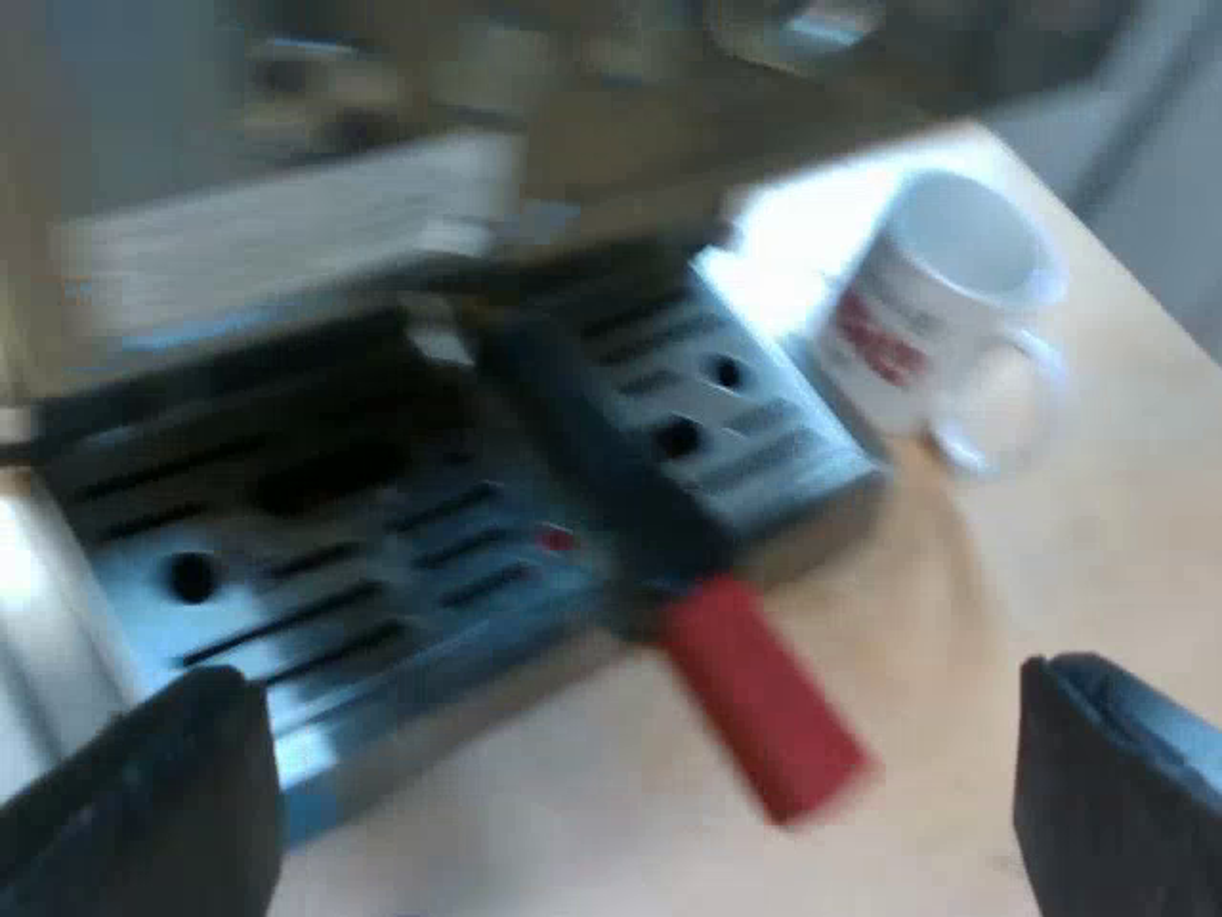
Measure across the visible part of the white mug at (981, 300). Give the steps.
Physical span ~ 10.8 cm
Edge pixels: (907, 432), (1028, 220)
Span in pixels = sqrt((1028 - 907)**2 + (432 - 220)**2) = 244 px
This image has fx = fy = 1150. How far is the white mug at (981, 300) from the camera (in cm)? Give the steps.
Depth = focal length * physical span / span in pixels = 1150 * 10.8 / 244 = 50.9 cm
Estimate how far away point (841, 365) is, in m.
0.534
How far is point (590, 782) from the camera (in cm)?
41.1
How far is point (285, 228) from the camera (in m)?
0.178
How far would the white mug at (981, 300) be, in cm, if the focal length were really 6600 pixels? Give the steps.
Depth = focal length * physical span / span in pixels = 6600 * 10.8 / 244 = 292.1 cm
